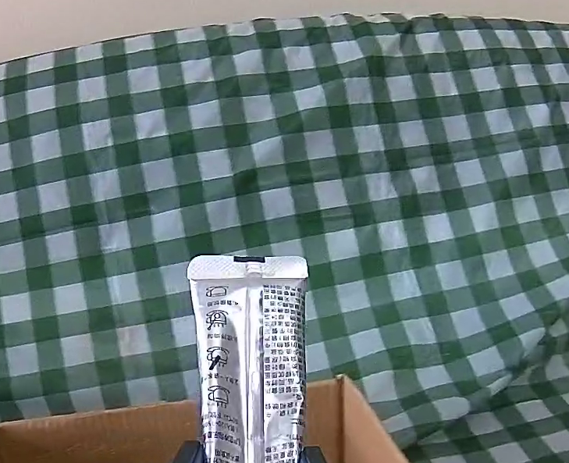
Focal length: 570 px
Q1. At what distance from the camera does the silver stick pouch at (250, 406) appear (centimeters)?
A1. I'd estimate 12.0 centimeters.

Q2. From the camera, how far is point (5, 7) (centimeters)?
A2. I'd estimate 73.3 centimeters.

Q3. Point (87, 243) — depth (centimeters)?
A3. 62.4 centimeters or so.

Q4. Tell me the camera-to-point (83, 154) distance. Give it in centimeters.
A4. Estimated at 62.8 centimeters.

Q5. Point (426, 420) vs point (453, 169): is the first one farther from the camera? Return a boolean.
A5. false

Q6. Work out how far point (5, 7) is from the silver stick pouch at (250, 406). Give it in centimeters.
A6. About 81.5 centimeters apart.

